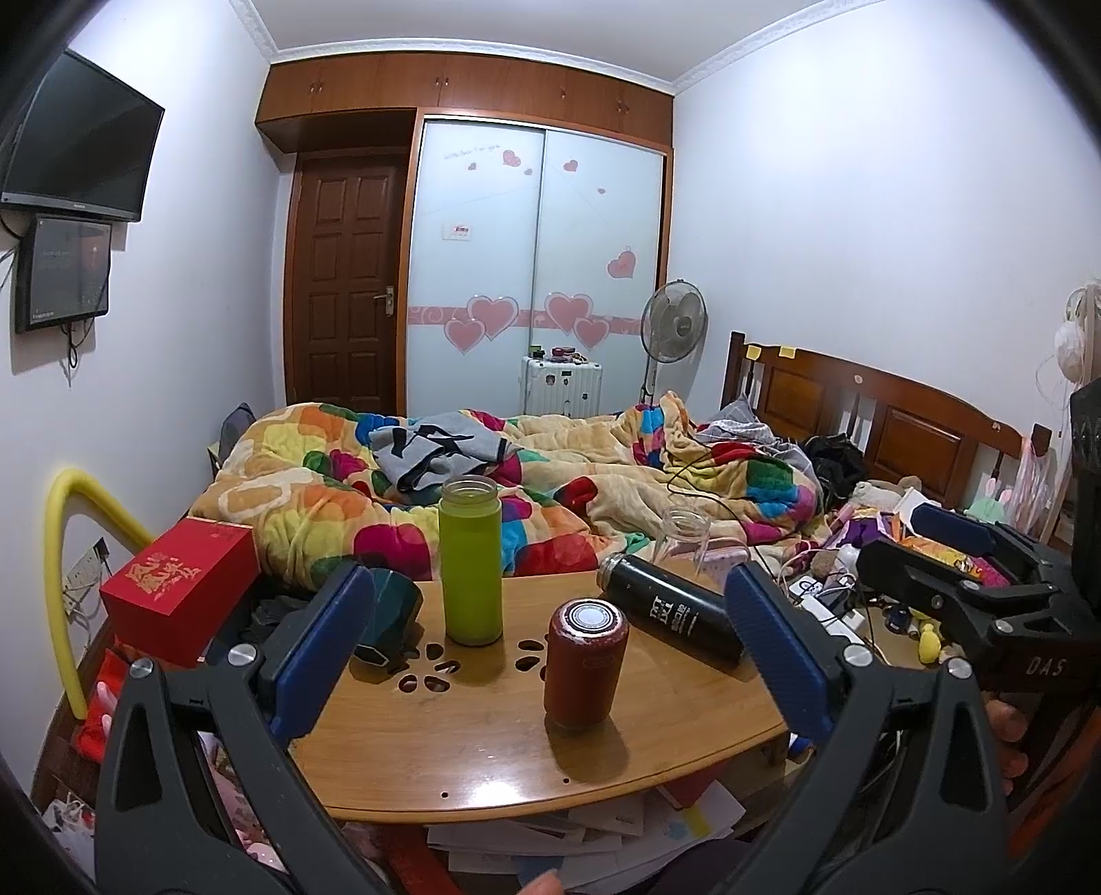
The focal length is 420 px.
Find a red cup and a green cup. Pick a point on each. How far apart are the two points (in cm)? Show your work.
Red cup: at (585, 665), depth ≈ 28.6 cm
Green cup: at (472, 562), depth ≈ 39.7 cm
Difference in the image plane ≈ 11.4 cm
Depth difference = 39.7 - 28.6 = 11.1 cm
Total distance = √(difference in the image plane² + depth difference²) = √(11.4² + 11.1²) = 15.9 cm
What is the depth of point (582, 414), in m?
2.146
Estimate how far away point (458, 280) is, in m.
2.231
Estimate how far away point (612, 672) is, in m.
0.297
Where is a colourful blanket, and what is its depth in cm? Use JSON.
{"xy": [530, 535], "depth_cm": 77.6}
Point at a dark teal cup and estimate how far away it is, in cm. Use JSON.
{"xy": [393, 606], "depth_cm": 39.2}
